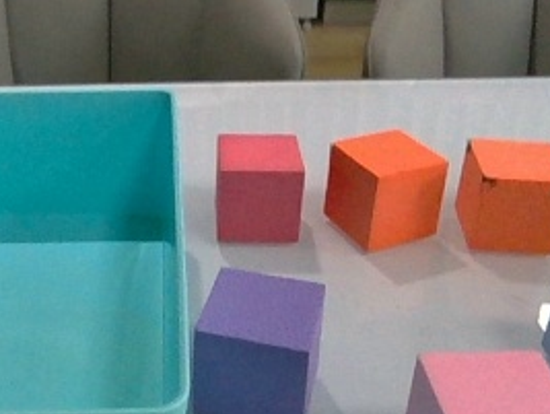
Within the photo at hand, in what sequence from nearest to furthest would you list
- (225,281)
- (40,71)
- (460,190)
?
(225,281)
(460,190)
(40,71)

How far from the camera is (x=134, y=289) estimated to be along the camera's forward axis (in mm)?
543

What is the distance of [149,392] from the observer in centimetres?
45.9

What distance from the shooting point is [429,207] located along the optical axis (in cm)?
60.5

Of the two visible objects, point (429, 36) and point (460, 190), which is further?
point (429, 36)

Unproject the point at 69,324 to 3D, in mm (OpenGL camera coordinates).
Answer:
(-130, -74, -506)

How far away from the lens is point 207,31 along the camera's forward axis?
3.430 feet

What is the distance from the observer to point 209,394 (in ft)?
1.398

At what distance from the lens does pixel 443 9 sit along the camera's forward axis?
1.090 m

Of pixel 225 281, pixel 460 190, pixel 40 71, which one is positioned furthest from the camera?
pixel 40 71

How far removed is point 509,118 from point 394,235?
298 millimetres

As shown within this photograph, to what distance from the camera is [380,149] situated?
1.985 feet

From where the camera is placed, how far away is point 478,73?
1115 millimetres

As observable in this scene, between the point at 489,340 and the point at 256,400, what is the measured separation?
173mm

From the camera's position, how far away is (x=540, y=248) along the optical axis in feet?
1.984

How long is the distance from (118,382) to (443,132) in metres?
0.452

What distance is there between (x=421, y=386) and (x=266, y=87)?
20.93 inches

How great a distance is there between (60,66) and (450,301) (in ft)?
2.251

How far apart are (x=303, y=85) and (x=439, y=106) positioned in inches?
5.52

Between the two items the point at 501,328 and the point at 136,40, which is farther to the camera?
the point at 136,40

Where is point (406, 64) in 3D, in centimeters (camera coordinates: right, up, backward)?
(15.6, 17.2, -103.2)

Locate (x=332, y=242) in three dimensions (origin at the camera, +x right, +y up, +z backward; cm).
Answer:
(4.0, -2.6, -61.3)

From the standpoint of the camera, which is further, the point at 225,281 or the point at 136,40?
the point at 136,40
